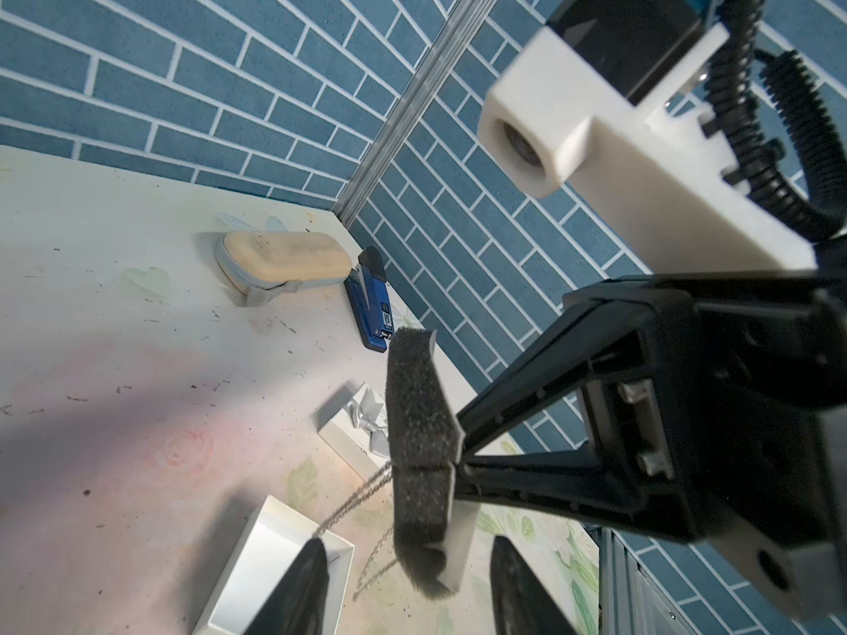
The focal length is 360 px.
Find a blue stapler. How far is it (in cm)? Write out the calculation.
Position in the image: (367, 281)
Opposite edges: (359, 256), (383, 351)
Size in pixels = sqrt((383 - 359)**2 + (351 - 256)**2) = 98 px
Physical size ~ 14.4 cm
Depth = focal length * physical size / size in pixels = 360 * 14.4 / 98 = 52.9 cm
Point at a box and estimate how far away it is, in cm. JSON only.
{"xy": [279, 530], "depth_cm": 24.8}
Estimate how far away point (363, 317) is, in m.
0.482
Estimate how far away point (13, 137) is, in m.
0.327
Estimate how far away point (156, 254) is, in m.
0.332
